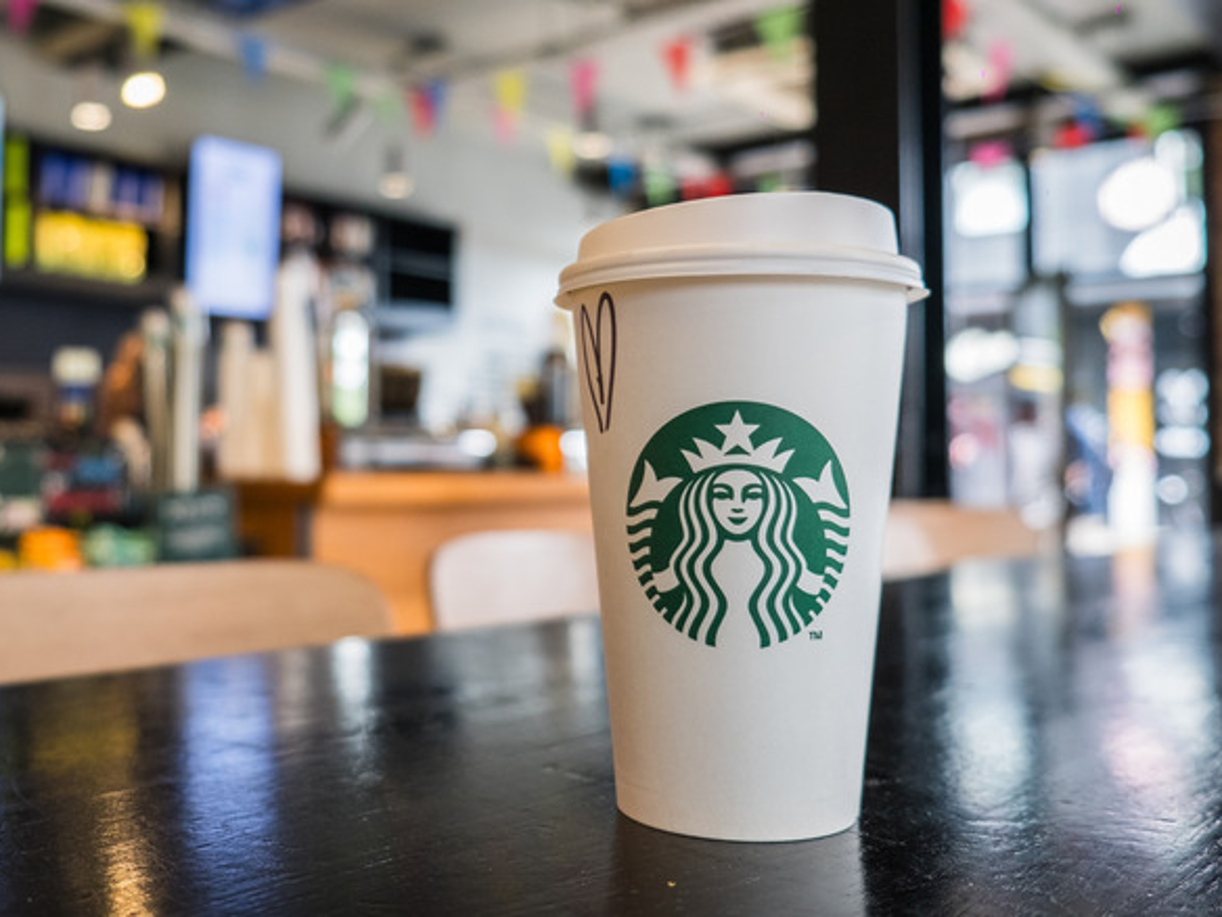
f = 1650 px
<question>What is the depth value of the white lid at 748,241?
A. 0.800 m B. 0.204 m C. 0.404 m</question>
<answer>C</answer>
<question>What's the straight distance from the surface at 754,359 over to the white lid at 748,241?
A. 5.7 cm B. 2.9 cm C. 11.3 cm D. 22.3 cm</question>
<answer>B</answer>
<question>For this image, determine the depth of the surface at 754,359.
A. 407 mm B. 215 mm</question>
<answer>A</answer>
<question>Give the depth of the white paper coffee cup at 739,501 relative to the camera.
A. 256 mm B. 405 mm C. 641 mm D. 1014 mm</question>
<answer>B</answer>
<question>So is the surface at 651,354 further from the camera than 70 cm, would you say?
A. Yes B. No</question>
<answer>B</answer>
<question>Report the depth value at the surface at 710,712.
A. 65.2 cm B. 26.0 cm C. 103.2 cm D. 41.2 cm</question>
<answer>D</answer>
